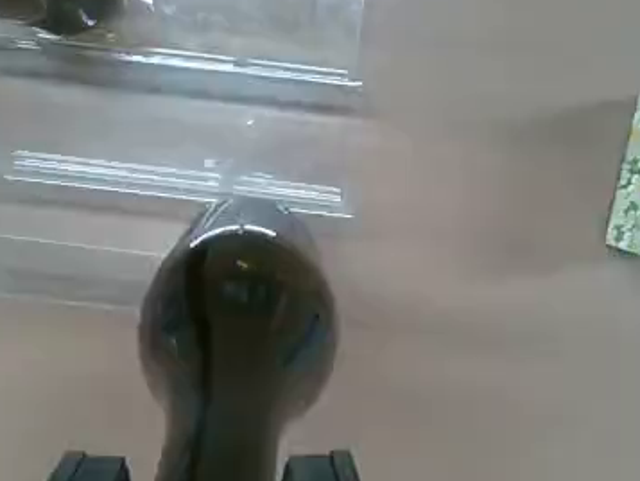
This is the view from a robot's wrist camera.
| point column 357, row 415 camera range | 591 millimetres. |
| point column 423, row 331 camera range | 583 millimetres. |
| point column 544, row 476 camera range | 613 millimetres. |
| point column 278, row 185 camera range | 554 millimetres. |
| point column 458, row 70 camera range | 551 millimetres. |
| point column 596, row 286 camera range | 587 millimetres. |
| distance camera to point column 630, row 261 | 586 millimetres. |
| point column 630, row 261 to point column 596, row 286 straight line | 33 millimetres. |
